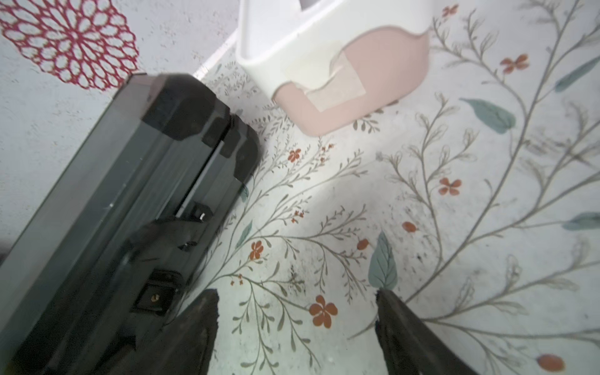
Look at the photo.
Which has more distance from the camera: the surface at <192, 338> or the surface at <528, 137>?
the surface at <528, 137>
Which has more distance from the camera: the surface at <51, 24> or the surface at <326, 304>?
the surface at <51, 24>
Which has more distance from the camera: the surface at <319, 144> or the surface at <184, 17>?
the surface at <184, 17>
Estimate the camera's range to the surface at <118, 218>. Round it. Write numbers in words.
fifteen centimetres
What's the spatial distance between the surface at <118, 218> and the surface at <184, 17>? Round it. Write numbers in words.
forty centimetres
